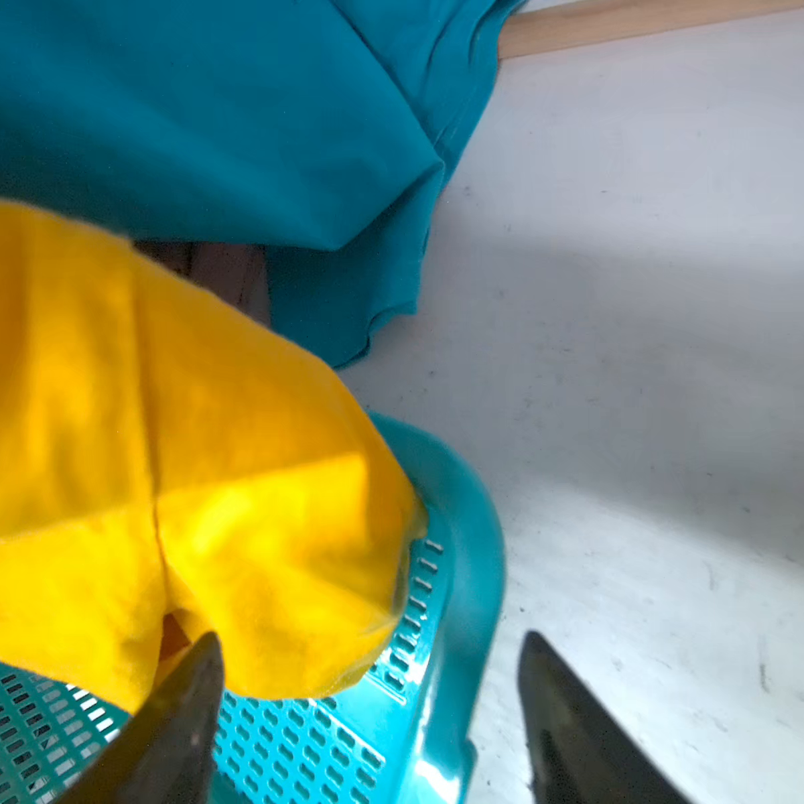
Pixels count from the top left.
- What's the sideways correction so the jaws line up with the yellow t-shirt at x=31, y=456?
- 0.062 m left
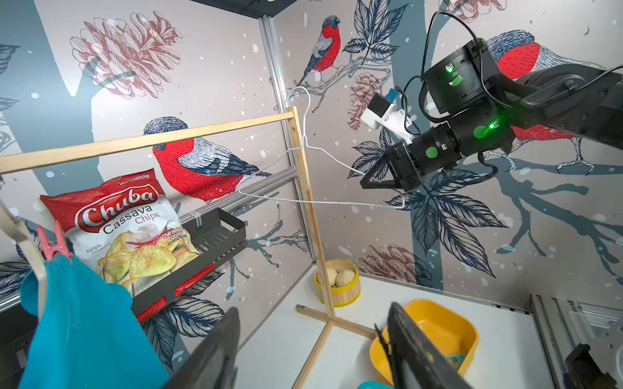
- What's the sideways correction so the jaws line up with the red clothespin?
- 0.299 m left
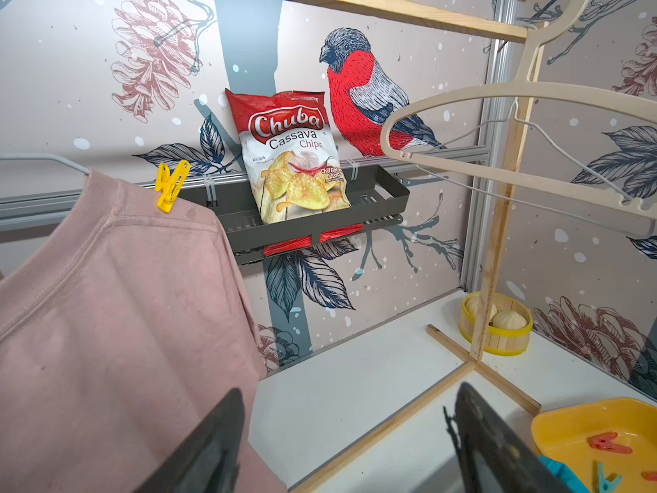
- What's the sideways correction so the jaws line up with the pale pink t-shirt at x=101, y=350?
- 0.171 m left
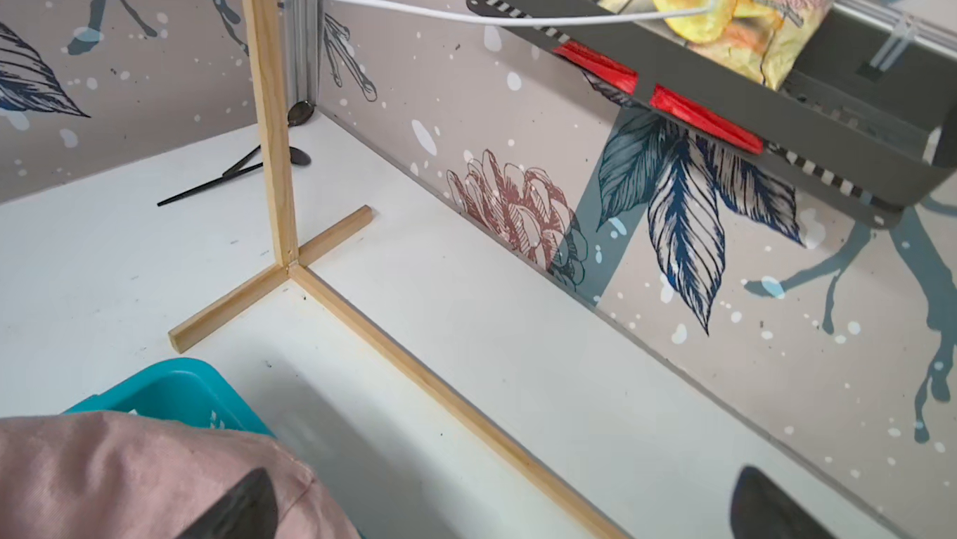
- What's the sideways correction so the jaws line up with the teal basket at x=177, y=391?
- 0.251 m left
